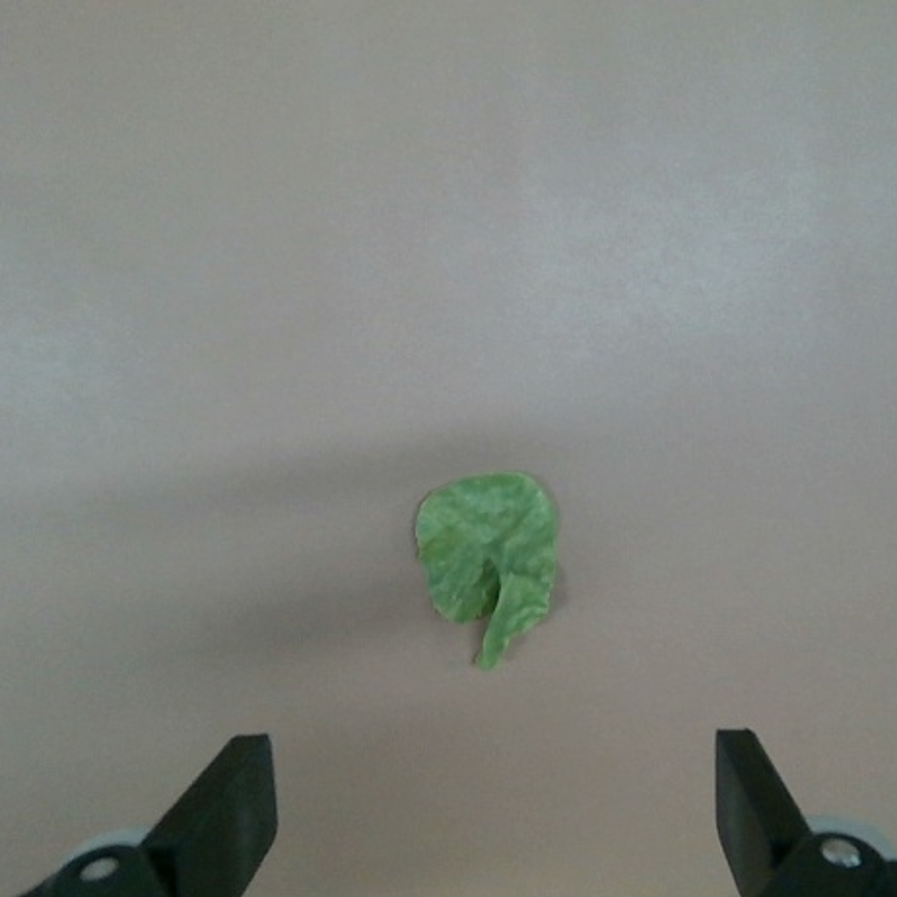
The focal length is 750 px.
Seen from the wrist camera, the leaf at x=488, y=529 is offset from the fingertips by 0.028 meters to the left.
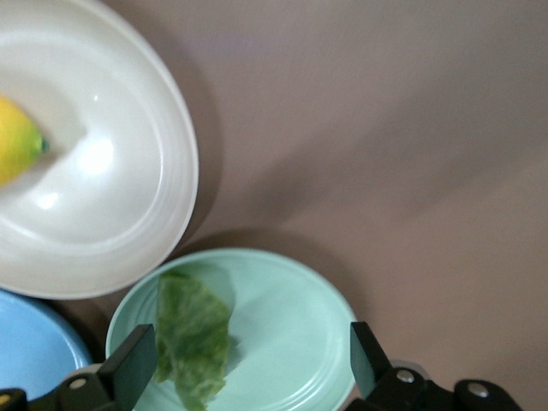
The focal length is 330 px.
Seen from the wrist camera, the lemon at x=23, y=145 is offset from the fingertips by 0.139 meters to the left.
